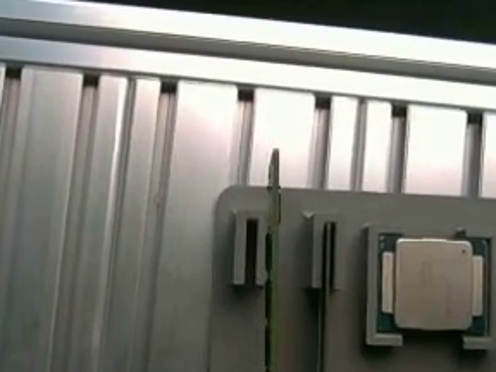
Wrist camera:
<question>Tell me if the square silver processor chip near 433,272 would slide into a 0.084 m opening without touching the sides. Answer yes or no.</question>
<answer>yes</answer>
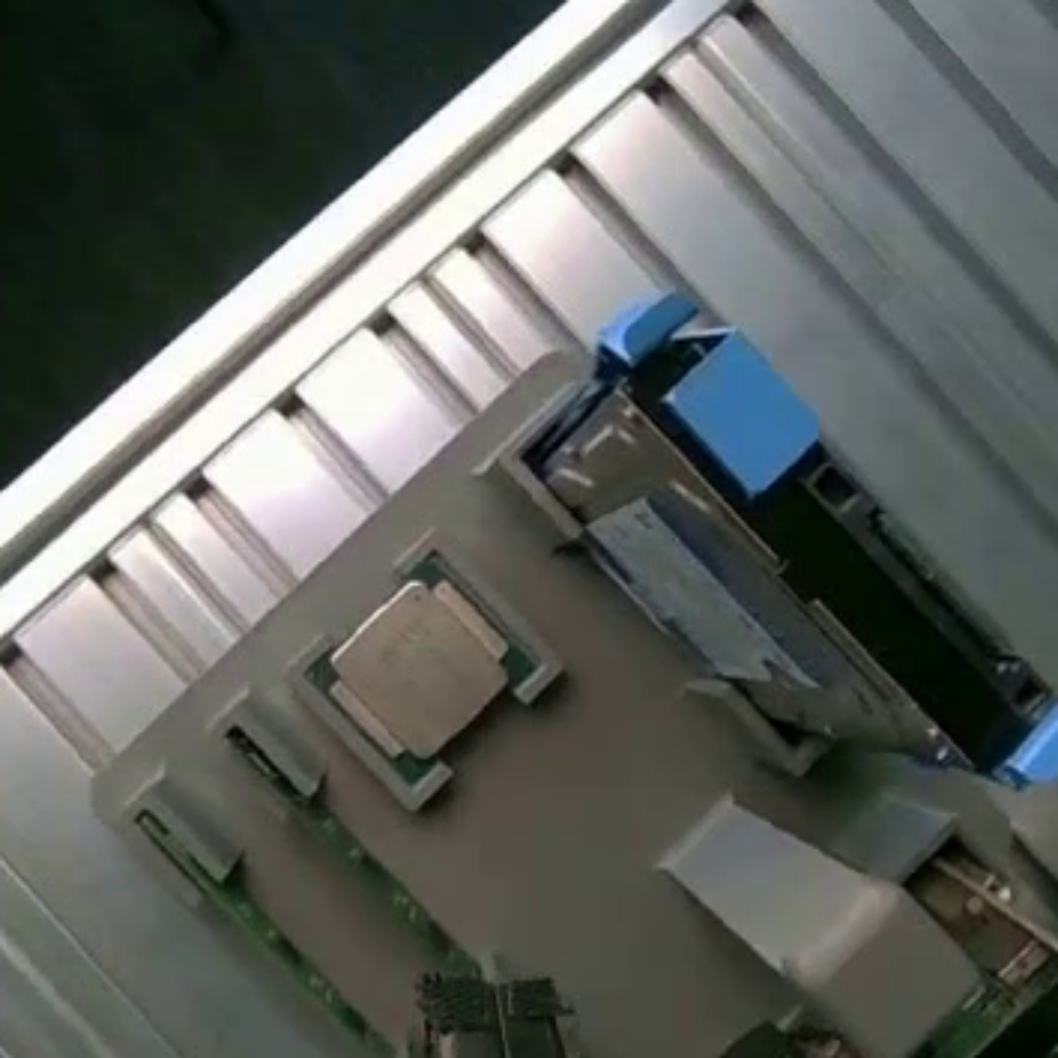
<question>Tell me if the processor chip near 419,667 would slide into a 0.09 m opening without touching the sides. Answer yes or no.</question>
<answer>yes</answer>
